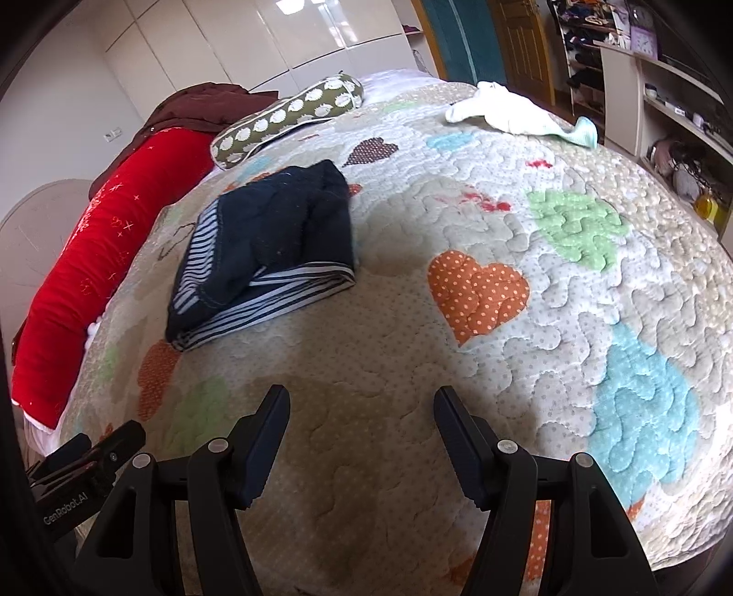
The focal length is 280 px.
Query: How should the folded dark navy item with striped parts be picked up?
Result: Grip it gently through all its layers and lift slowly so it stays folded.
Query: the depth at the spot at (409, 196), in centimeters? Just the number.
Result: 22.0
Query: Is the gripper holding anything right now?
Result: No, its fingers are open and nothing is between them.
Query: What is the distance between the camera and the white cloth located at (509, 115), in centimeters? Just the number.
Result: 20.8
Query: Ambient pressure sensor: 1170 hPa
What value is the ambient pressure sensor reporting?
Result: The ambient pressure sensor reads 1170 hPa.
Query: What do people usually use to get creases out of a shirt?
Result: An iron
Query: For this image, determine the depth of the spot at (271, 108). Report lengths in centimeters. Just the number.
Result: 52.7
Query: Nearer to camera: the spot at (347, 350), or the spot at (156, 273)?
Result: spot at (347, 350)
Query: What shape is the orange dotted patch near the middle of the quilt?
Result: A heart
